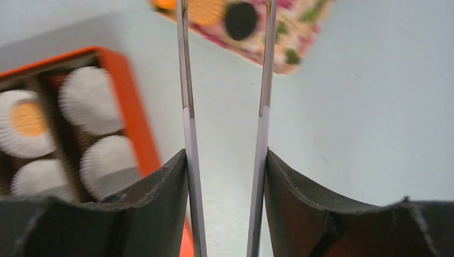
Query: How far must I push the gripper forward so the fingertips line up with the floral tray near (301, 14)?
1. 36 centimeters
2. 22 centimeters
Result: 2.
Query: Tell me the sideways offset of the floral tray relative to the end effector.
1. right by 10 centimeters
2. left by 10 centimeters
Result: 1.
